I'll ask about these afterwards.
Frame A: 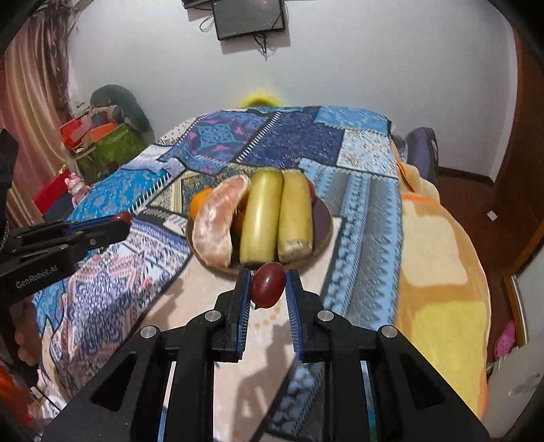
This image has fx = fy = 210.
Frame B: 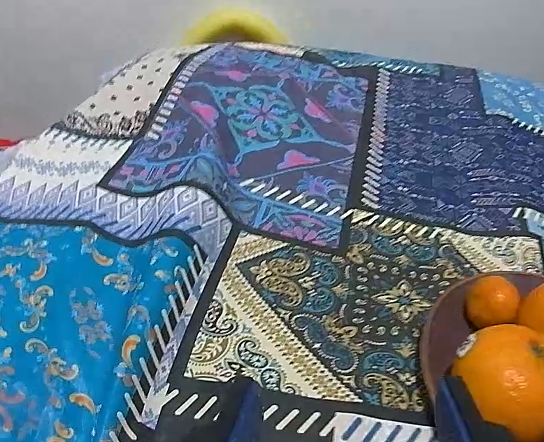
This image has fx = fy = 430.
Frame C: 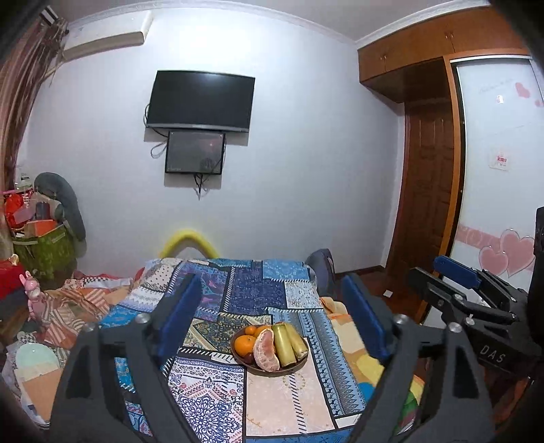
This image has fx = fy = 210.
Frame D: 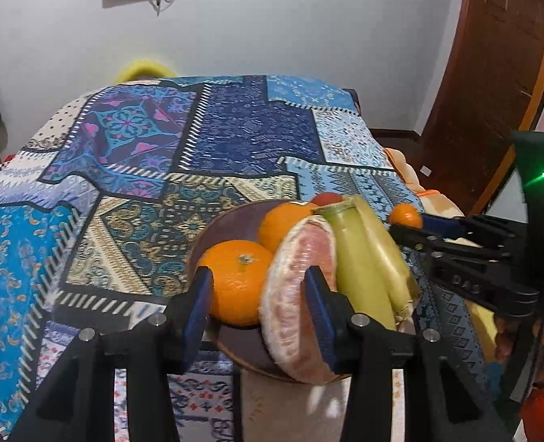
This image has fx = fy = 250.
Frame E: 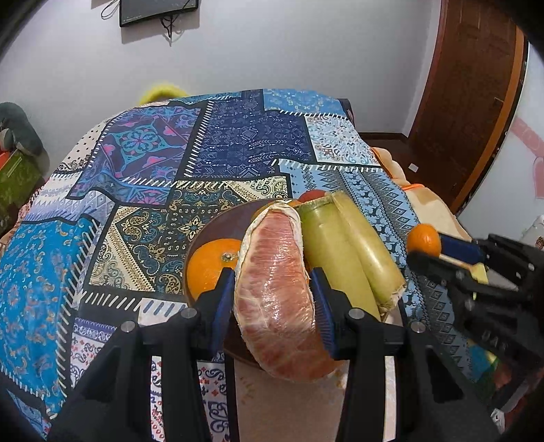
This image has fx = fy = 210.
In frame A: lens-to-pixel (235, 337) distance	0.07m
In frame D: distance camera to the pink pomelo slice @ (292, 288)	0.13m
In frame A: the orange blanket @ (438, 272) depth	0.19m
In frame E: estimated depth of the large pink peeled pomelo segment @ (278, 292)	0.10m
